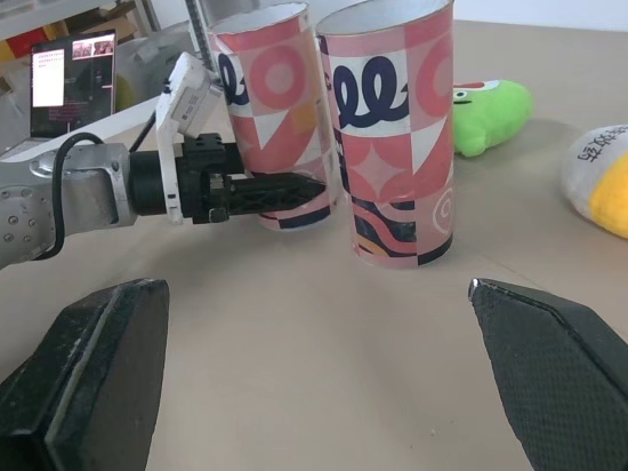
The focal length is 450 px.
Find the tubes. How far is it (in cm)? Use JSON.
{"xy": [396, 126], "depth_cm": 23.0}
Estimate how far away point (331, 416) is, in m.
0.218
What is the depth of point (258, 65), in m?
0.280
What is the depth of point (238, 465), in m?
0.210
